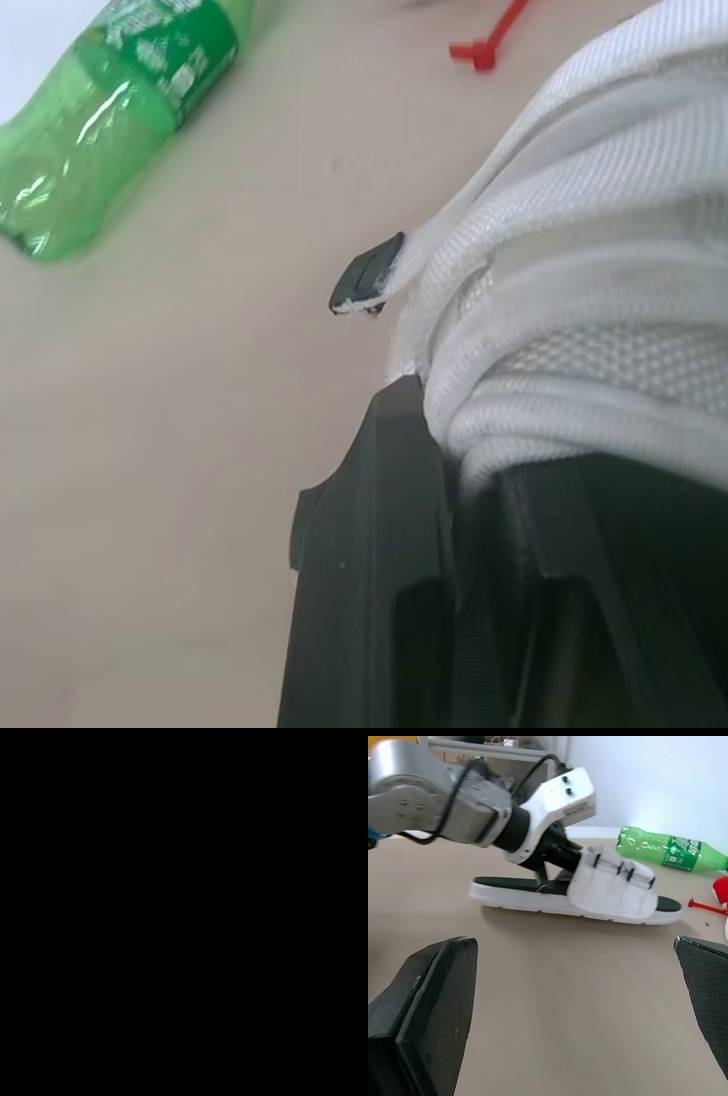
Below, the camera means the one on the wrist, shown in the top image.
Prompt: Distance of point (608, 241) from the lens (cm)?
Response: The depth is 6.1 centimetres.

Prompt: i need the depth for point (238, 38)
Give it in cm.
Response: Close to 31.0 centimetres.

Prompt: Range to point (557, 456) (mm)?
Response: Roughly 62 millimetres from the viewpoint.

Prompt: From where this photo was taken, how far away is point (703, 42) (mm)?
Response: The depth is 65 millimetres.

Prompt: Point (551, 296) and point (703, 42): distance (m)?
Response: 0.035 metres

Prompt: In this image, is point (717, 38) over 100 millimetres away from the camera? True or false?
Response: false

